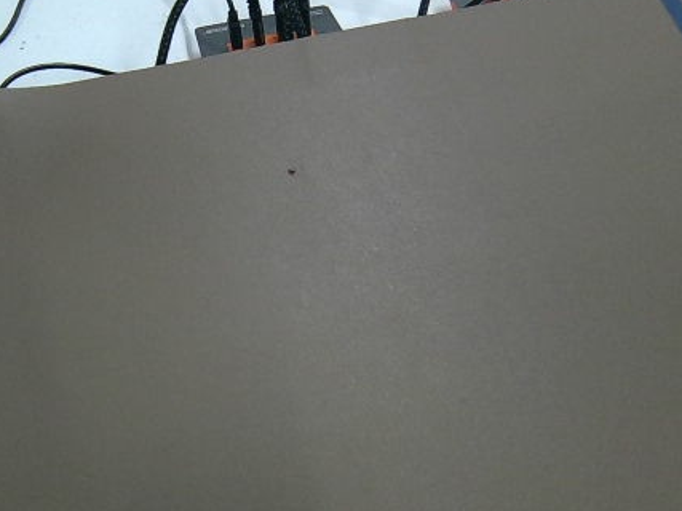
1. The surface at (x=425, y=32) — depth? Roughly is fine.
That's 0.39 metres.
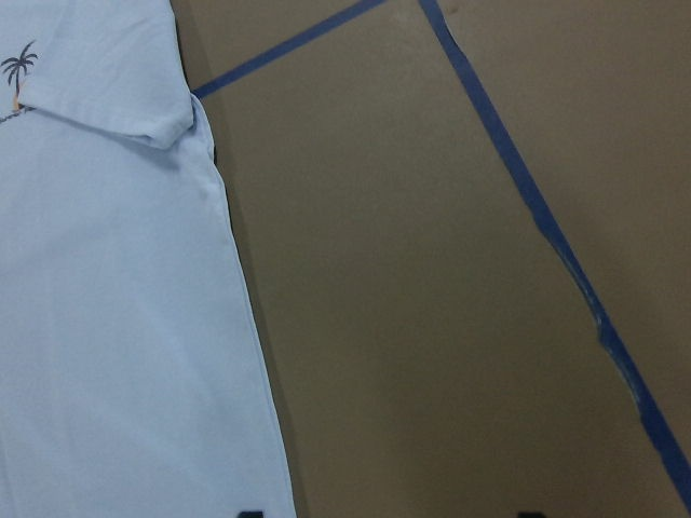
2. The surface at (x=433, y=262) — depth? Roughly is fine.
That's 0.28 metres.
